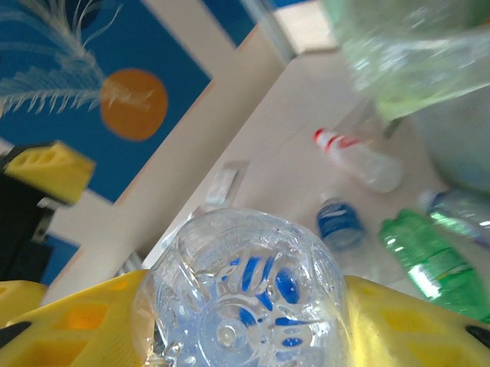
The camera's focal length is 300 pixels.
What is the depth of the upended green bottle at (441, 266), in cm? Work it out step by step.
Physical span ~ 5.8 cm
Edge pixels: (419, 288), (457, 252)
Span in pixels = sqrt((457 - 419)**2 + (288 - 252)**2) = 52 px
Depth = focal length * physical span / span in pixels = 300 * 5.8 / 52 = 33.5 cm
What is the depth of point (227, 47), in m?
0.799
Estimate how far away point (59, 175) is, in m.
0.222
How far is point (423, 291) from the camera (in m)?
0.335
